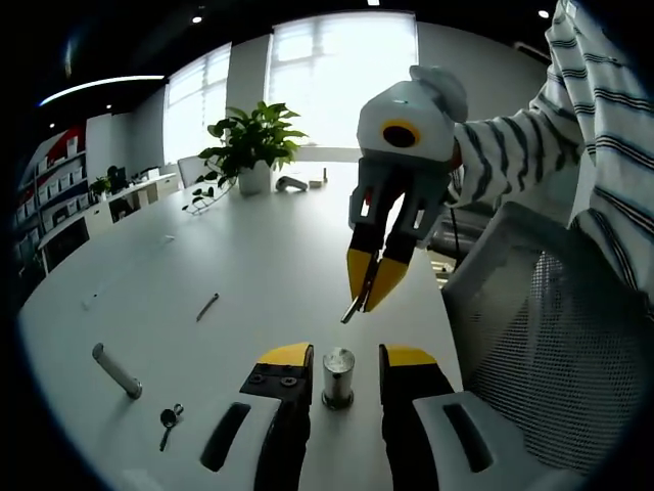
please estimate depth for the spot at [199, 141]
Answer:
249.7cm
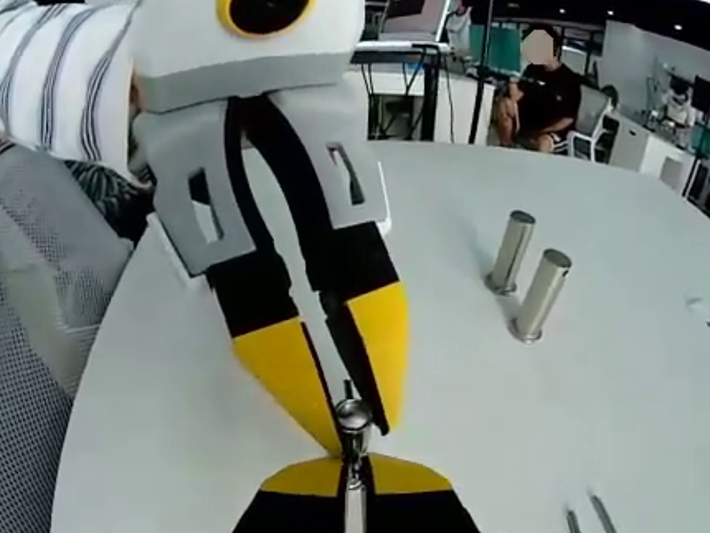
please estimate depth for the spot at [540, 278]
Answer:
19.7cm
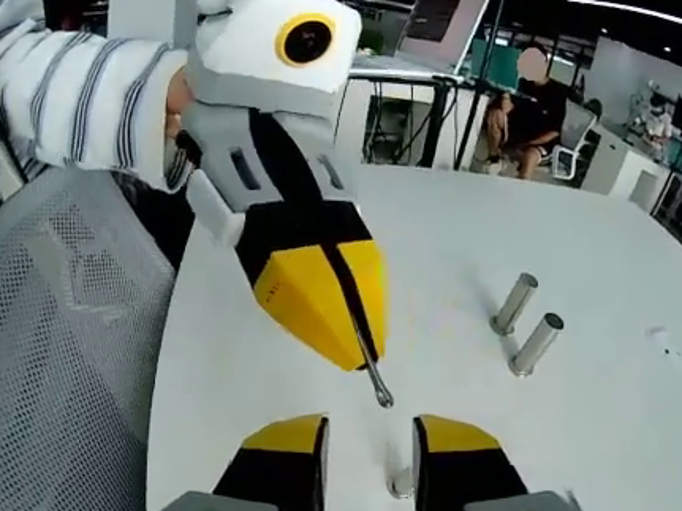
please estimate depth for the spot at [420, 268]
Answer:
36.6cm
